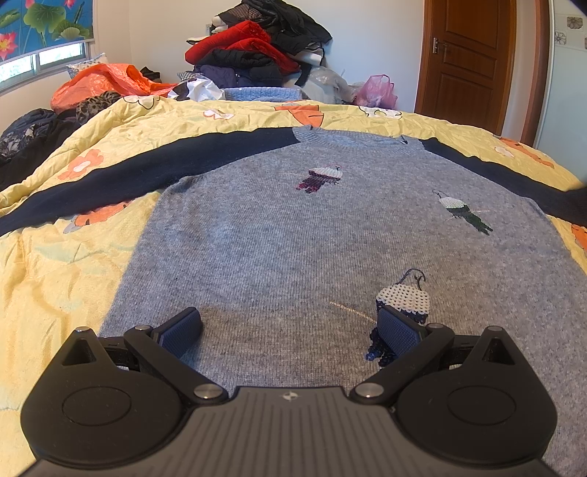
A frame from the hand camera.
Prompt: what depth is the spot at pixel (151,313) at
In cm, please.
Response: I'd estimate 14 cm.

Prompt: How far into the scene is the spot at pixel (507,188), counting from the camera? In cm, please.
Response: Somewhere near 29 cm.

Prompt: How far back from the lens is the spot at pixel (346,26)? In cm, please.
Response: About 164 cm from the camera.

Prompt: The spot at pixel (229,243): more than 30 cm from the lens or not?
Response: Nope

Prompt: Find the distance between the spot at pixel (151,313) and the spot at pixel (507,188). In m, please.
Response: ~0.43 m

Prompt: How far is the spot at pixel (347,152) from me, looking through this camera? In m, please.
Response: Roughly 0.34 m from the viewpoint.

